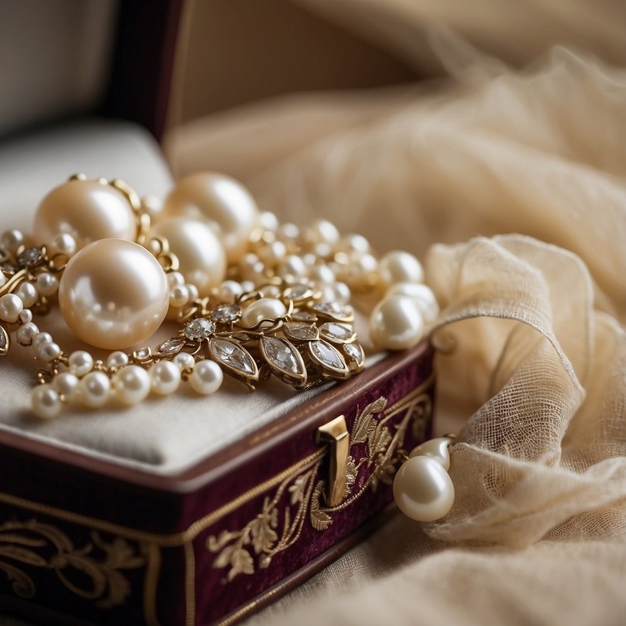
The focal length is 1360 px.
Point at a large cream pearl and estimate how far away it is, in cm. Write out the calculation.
Pixel: (113, 294)
Edge pixels: (76, 253), (151, 334)
Apparent size = sqrt((151 - 76)**2 + (334 - 253)**2) = 110 px
Physical size ~ 2.1 cm
Depth = focal length * physical size / apparent size = 1360 * 2.1 / 110 = 26.0 cm
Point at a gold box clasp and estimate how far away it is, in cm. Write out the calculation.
Pixel: (335, 458)
Edge pixels: (335, 418), (335, 505)
Apparent size = 505 - 418 = 87 px
Physical size ~ 1.6 cm
Depth = focal length * physical size / apparent size = 1360 * 1.6 / 87 = 25.0 cm
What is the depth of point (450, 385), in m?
0.317
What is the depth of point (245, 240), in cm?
30.3
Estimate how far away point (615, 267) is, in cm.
31.2
